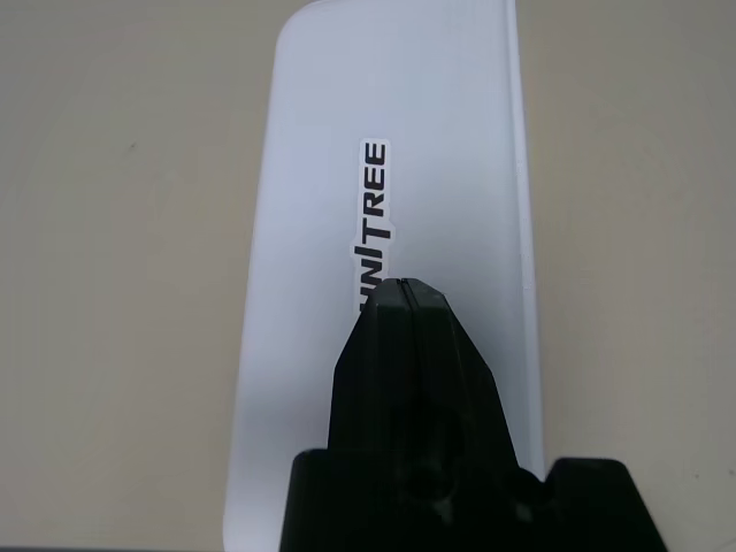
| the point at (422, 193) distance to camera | 13.8 centimeters |
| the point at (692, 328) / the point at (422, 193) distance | 8.4 centimeters |
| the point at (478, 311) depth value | 12.6 centimeters |
